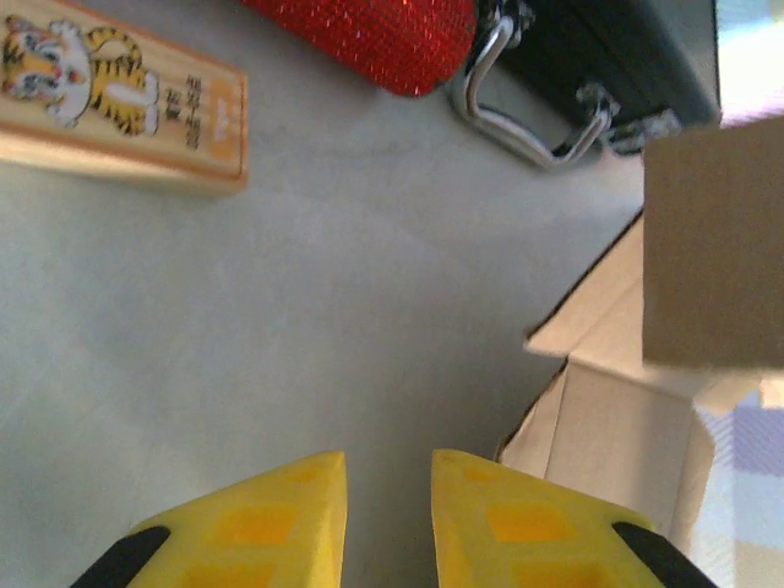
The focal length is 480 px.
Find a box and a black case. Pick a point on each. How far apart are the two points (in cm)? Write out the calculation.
Box: at (104, 101), depth ≈ 9.2 cm
Black case: at (649, 49), depth ≈ 21.1 cm
Difference across the image ≈ 18.5 cm
Depth difference = 21.1 - 9.2 = 11.9 cm
Total distance = √(difference across the image² + depth difference²) = √(18.5² + 11.9²) = 22.0 cm
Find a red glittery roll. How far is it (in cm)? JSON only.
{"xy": [407, 45], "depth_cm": 13.8}
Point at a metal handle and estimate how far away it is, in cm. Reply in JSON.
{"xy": [488, 121], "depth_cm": 20.6}
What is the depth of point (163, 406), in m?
0.110
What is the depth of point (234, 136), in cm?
11.1
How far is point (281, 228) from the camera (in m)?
0.136
